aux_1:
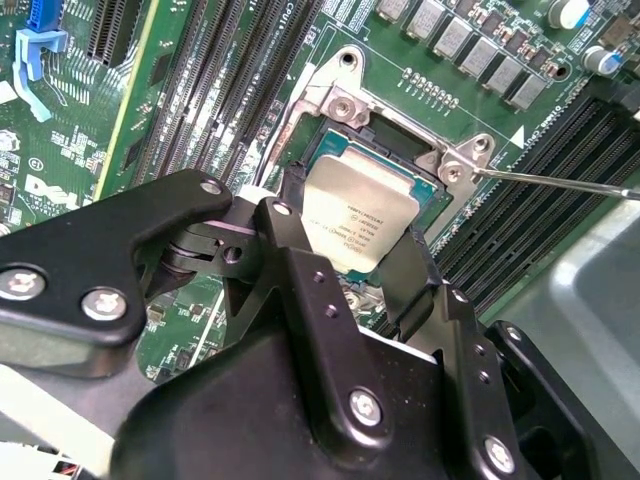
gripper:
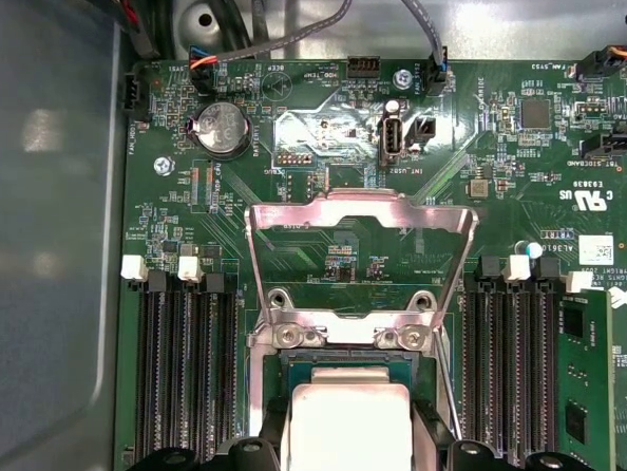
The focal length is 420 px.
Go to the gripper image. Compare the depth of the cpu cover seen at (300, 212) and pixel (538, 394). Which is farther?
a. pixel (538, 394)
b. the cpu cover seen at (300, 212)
a
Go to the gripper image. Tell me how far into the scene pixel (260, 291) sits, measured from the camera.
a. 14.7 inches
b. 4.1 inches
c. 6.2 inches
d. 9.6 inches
c
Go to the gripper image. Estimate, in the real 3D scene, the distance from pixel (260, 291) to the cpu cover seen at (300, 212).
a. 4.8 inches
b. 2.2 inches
b
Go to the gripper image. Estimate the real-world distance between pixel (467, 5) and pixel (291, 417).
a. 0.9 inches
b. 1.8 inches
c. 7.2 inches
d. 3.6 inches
c
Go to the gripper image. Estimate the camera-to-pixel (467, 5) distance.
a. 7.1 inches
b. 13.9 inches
a
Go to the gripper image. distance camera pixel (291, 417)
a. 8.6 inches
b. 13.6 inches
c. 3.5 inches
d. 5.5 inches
d
